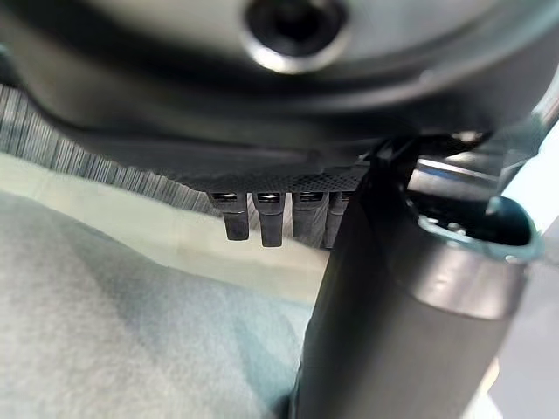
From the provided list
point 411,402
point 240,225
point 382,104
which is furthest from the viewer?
point 240,225

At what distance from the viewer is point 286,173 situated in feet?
0.225

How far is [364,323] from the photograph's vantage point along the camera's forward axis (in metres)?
0.060

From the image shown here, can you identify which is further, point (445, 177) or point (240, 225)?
point (240, 225)

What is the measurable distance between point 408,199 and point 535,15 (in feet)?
0.110

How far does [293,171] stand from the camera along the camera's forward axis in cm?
6.7

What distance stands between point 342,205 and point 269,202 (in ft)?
0.133

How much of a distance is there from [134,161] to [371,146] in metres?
0.055

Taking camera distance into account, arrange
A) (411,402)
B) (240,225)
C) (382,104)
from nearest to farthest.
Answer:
(382,104)
(411,402)
(240,225)

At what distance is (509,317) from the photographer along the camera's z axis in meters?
0.052

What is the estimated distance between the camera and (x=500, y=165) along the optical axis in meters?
0.047

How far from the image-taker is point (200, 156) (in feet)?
0.199

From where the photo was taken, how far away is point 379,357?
60mm

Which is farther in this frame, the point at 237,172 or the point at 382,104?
the point at 237,172

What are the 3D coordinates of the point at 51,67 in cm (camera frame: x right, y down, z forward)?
(-4.4, -2.8, 4.7)

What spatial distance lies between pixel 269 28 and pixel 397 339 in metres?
0.062

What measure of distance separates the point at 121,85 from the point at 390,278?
61 millimetres

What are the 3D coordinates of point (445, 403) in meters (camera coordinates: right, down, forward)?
(0.035, 0.042, 0.061)

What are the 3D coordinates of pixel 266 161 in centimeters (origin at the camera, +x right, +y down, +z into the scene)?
(-0.6, -1.3, 6.1)

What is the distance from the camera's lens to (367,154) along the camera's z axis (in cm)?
5.2

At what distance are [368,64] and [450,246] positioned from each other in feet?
0.106

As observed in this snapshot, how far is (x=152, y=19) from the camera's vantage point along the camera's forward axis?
0.133 feet
